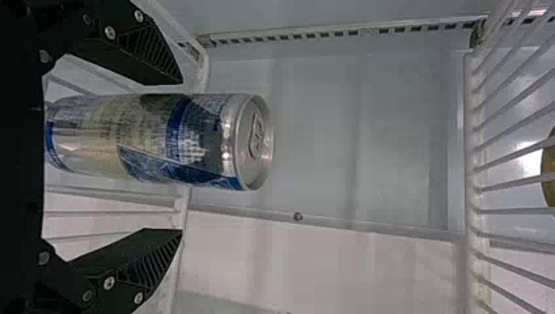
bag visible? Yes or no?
No
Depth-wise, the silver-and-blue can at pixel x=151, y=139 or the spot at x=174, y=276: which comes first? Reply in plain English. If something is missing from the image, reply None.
The silver-and-blue can at pixel x=151, y=139.
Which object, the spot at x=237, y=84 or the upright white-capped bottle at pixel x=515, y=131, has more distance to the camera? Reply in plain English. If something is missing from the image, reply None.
None
